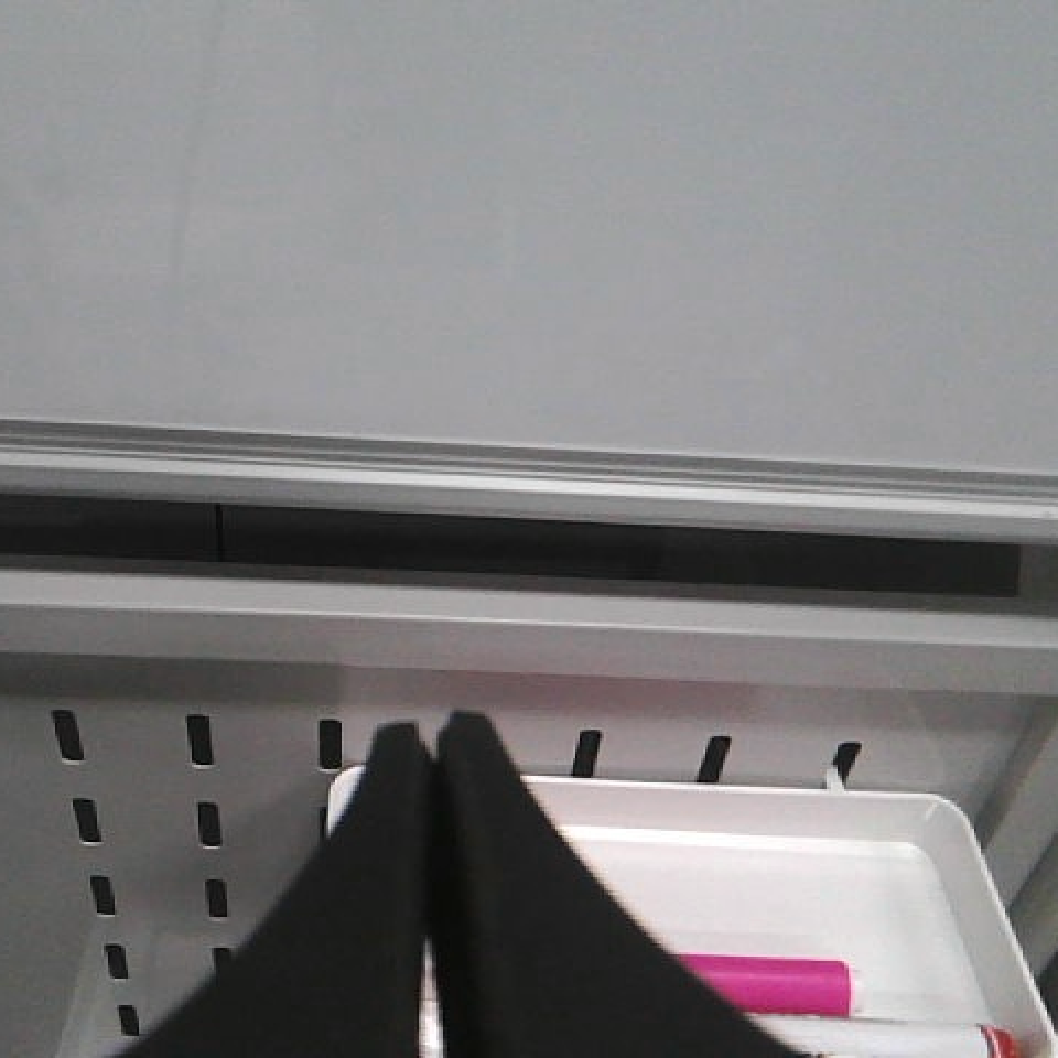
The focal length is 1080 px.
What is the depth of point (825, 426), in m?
0.265
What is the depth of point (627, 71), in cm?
21.5
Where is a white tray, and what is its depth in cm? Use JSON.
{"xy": [865, 880], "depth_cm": 32.3}
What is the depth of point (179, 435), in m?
0.262
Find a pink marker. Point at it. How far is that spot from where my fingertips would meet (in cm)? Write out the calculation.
Where the fingertips would meet: pixel (447, 799), depth: about 11.7 cm
Pink marker: pixel (757, 981), depth: about 29.6 cm
Ahead = object depth - fingertip depth = 29.6 - 11.7 = 17.9 cm
Right of the fingertips: about 8.5 cm
Down from the fingertips: about 9.8 cm
Distance = sqrt(ahead^2 + right^2 + down^2) = sqrt(17.9^2 + 8.5^2 + 9.8^2) = 22.1 cm
